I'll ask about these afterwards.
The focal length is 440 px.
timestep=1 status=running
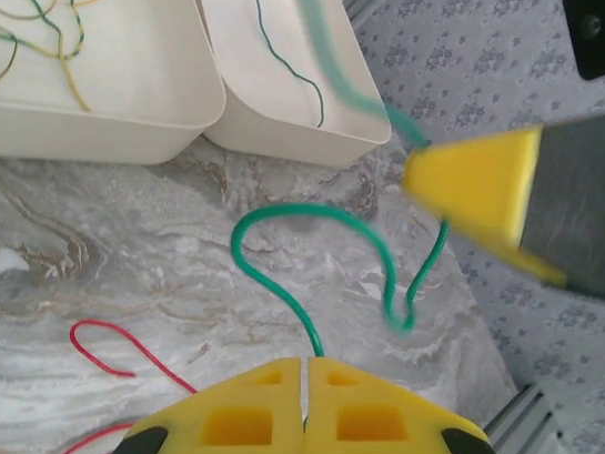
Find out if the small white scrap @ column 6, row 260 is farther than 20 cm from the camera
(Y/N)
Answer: Y
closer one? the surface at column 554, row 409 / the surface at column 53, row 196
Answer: the surface at column 53, row 196
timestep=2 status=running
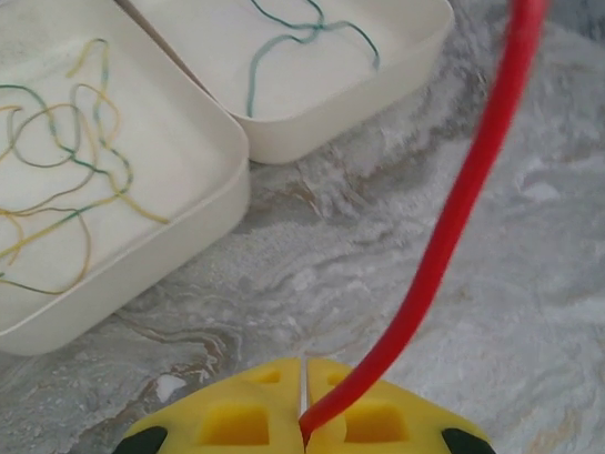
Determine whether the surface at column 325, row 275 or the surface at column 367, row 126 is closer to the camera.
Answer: the surface at column 325, row 275
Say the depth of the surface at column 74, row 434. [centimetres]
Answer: approximately 31.0 cm
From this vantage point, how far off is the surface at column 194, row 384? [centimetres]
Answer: approximately 32.6 cm
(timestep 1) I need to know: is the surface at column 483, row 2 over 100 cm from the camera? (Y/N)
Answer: N
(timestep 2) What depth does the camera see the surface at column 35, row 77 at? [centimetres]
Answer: approximately 49.3 cm
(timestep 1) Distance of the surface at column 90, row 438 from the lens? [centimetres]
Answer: approximately 26.6 cm
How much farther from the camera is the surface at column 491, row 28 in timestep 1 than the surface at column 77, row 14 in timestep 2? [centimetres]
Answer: 19.2 cm
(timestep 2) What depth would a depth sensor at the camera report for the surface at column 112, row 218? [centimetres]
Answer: approximately 39.5 cm
